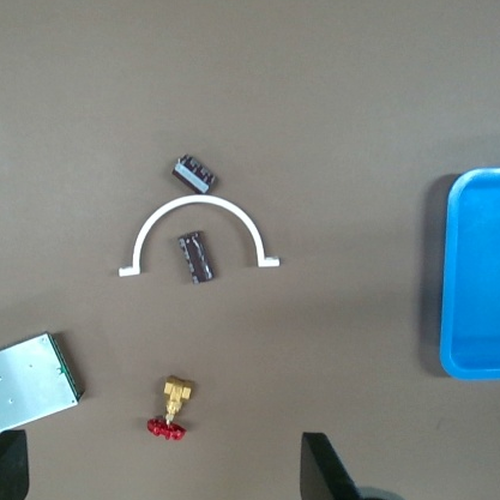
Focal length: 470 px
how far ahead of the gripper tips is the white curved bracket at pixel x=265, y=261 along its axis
16.4 in.
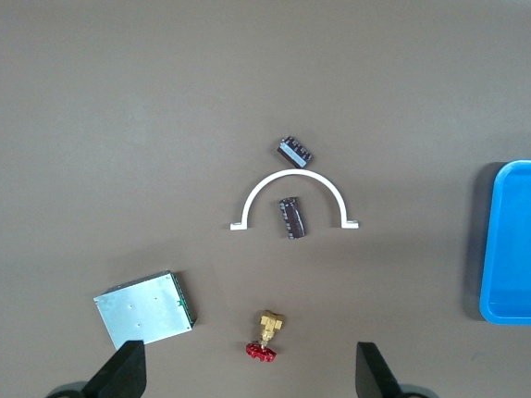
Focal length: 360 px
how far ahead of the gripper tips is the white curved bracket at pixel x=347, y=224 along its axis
15.7 in.
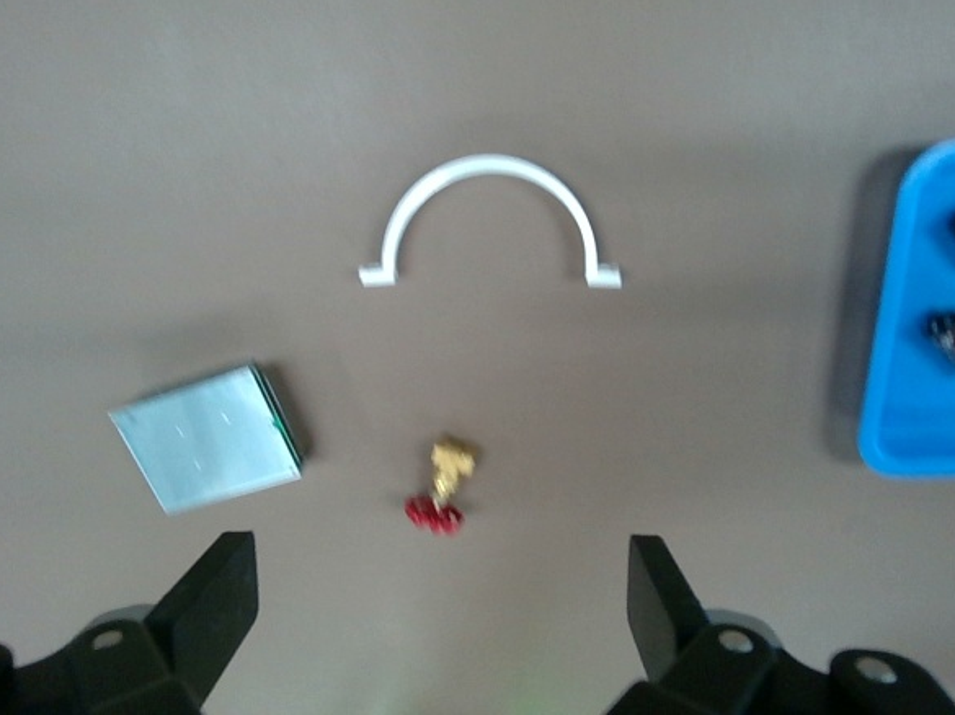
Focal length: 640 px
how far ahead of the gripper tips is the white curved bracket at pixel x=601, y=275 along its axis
12.7 in.
